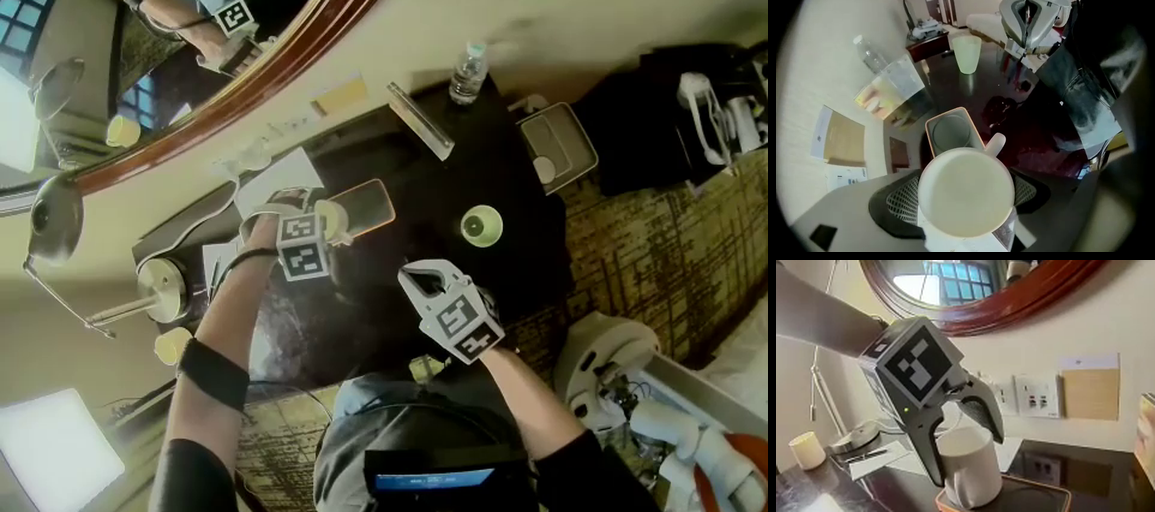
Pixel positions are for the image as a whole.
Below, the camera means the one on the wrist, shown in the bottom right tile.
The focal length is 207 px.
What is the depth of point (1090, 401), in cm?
33.9
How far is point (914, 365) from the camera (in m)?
0.178
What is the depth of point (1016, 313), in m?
0.341
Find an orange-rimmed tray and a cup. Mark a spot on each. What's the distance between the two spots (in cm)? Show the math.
Orange-rimmed tray: pixel (1025, 508), depth ~ 25.5 cm
Cup: pixel (970, 464), depth ~ 24.9 cm
Offset across the image ~ 9.8 cm
Depth offset = 25.5 - 24.9 = 0.6 cm
Straight-line distance = sqrt(offset across the image**2 + depth offset**2) = sqrt(9.8**2 + 0.6**2) = 9.8 cm
